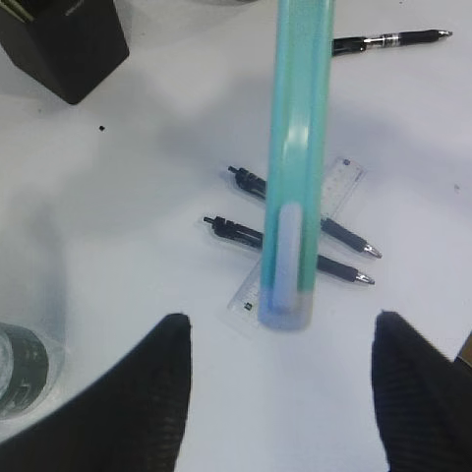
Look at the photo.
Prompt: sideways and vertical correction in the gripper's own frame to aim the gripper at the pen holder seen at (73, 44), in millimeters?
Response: left: 159 / up: 64

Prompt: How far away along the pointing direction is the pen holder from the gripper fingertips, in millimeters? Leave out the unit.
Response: 297

